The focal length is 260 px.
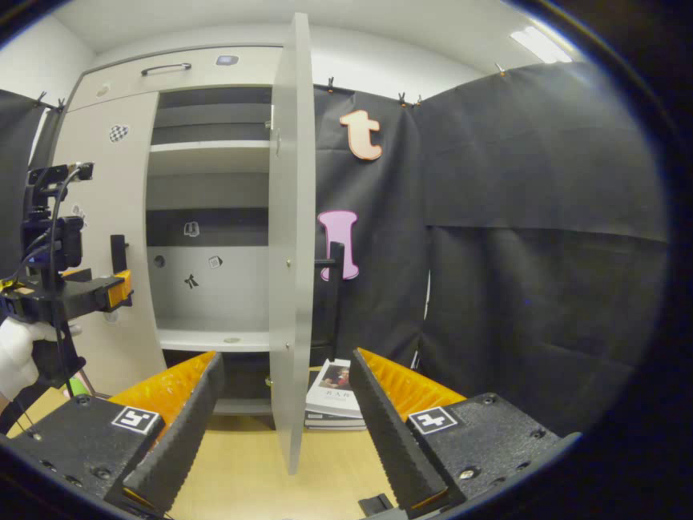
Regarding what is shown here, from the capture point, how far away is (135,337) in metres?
0.37

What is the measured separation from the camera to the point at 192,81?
33.1 centimetres

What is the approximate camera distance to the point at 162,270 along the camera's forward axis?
2.228ft

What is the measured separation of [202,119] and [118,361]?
742 mm

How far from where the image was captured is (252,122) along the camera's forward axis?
613 millimetres

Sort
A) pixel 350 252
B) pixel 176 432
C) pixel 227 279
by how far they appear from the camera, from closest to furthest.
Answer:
1. pixel 176 432
2. pixel 227 279
3. pixel 350 252

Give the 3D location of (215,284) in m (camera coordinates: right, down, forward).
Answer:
(-0.418, 0.094, 0.749)

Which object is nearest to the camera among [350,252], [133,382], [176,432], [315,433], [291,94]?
[176,432]

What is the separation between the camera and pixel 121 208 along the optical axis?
1.064 feet

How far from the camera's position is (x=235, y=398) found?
0.59 metres

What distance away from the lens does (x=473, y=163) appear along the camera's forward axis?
0.91 m

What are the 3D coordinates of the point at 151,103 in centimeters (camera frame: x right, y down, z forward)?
(-35.9, -36.2, 30.6)

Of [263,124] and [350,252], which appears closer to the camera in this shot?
[263,124]

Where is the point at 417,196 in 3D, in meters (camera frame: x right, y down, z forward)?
(0.352, -0.336, 1.181)

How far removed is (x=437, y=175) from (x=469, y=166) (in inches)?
7.88

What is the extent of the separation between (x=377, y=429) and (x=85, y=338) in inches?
24.45

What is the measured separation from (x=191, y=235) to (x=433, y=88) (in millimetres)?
1625

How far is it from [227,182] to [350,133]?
0.65 m

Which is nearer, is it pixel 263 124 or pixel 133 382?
pixel 133 382

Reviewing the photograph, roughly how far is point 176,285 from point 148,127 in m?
0.58

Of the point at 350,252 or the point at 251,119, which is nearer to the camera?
the point at 251,119

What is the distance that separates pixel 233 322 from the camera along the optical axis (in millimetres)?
699

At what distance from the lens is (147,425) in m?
0.05
